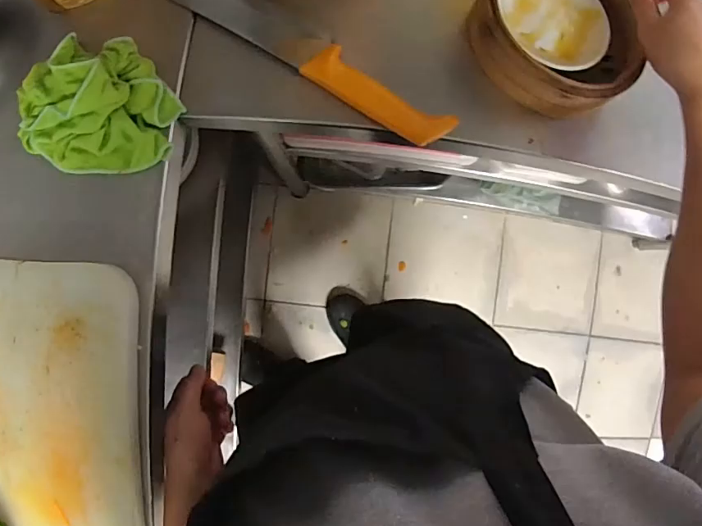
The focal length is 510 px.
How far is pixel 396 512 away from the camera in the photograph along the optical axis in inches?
8.30

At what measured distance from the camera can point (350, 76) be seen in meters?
0.425

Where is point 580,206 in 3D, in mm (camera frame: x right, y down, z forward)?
(557, -147, 1142)

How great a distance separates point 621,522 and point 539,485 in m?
0.045

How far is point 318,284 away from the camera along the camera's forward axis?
1.299 meters

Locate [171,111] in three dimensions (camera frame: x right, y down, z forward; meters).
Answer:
(-0.165, -0.144, 0.435)

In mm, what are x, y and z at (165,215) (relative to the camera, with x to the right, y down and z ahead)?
(-173, -47, 450)

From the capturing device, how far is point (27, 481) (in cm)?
40.8

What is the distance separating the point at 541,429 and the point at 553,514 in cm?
15.7

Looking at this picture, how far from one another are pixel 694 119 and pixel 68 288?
54.2cm

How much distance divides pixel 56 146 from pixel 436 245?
3.392 feet

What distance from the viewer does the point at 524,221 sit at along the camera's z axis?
1.312 m

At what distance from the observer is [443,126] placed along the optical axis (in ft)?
1.412

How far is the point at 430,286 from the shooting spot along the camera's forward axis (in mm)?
1320

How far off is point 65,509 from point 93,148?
36.2 centimetres

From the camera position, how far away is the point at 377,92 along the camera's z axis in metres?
0.426

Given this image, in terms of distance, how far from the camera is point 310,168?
1.075 meters
